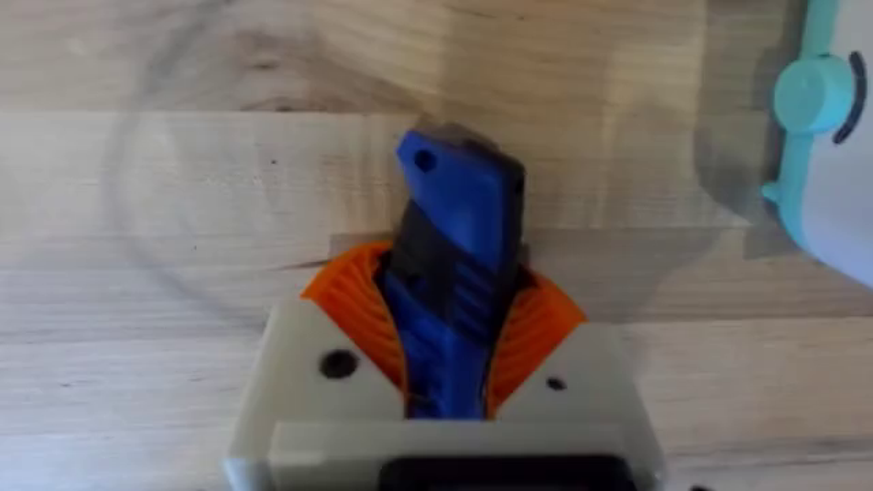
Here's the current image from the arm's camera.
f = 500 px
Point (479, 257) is 5.1 centimetres above the table.
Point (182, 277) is 0.0 centimetres above the table.
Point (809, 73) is 2.8 centimetres above the table.
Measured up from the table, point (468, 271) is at 5.1 centimetres.
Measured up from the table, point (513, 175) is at 4.6 centimetres.
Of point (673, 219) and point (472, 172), point (673, 219) is lower.
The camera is 18.3 centimetres above the table.
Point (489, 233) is 5.1 centimetres above the table.
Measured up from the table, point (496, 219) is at 5.0 centimetres.
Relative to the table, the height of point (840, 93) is 3.8 centimetres.
